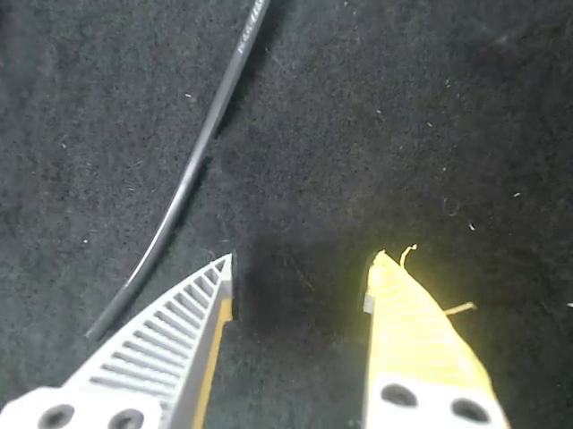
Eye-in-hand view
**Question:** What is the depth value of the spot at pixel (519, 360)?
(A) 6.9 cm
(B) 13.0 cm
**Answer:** (B) 13.0 cm

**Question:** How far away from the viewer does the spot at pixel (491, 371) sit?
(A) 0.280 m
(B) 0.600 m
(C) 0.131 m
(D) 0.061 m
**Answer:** (C) 0.131 m

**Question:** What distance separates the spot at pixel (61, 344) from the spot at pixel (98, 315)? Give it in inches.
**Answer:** 0.8 in

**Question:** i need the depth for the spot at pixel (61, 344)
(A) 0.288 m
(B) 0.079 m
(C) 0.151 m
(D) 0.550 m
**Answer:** (C) 0.151 m

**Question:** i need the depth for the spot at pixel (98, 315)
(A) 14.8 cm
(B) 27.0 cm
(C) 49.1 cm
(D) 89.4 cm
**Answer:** (A) 14.8 cm

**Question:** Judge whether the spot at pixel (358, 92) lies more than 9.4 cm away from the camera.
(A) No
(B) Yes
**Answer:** (B) Yes

